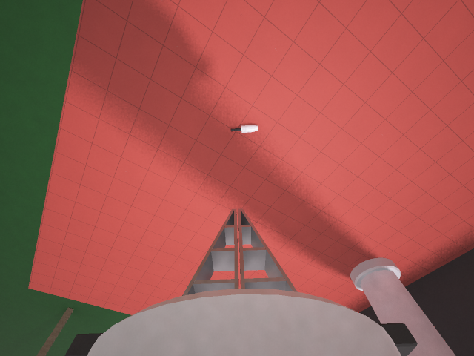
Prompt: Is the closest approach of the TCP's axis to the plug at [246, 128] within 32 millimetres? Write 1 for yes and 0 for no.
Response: 1

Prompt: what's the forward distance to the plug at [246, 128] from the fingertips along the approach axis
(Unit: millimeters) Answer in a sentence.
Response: I'd say 160 millimetres.

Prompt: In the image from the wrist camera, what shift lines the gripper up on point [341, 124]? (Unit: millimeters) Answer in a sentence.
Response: Move 138 millimetres right and 8 millimetres up to align with point [341, 124].

